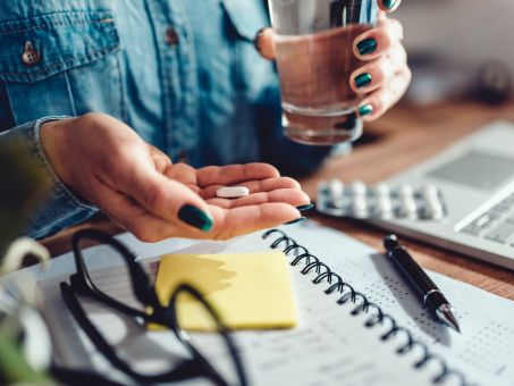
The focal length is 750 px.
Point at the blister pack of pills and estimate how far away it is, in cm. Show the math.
Pixel: (380, 201)
Endpoints: (318, 196), (444, 204)
Apparent size = √((444 − 318)² + (204 − 196)²) = 126 px
Physical size ≈ 9.1 cm
Distance = focal length × physical size / apparent size = 750 × 9.1 / 126 = 54.2 cm
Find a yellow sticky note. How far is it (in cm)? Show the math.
Pixel: (230, 288)
Endpoints: (157, 279), (293, 298)
Apparent size = √((293 − 157)² + (298 − 279)²) = 137 px
Physical size ≈ 7.4 cm
Distance = focal length × physical size / apparent size = 750 × 7.4 / 137 = 40.5 cm
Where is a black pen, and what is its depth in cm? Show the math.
Pixel: (421, 282)
Endpoints: (386, 236), (460, 332)
Apparent size = √((460 − 386)² + (332 − 236)²) = 121 px
Physical size ≈ 6.8 cm
Distance = focal length × physical size / apparent size = 750 × 6.8 / 121 = 42.1 cm
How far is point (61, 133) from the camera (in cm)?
42.2
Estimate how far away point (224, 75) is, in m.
0.606
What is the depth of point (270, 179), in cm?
45.0
